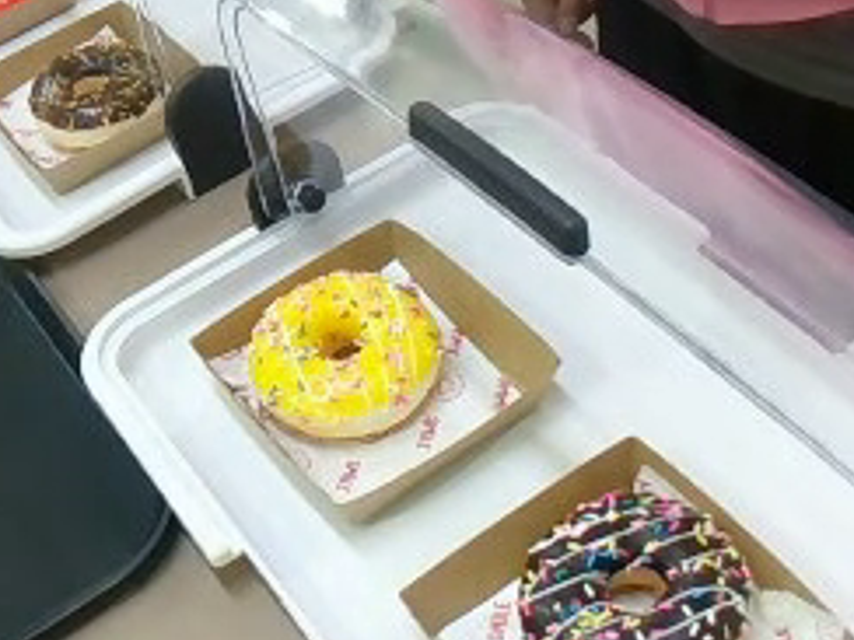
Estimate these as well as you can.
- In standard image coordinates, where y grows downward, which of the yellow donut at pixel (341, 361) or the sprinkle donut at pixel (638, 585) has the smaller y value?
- The yellow donut.
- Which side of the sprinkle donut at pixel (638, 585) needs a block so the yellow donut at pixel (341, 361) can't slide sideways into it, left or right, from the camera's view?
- Left.
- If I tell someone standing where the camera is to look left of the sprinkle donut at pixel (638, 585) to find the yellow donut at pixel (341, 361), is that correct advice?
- Yes.
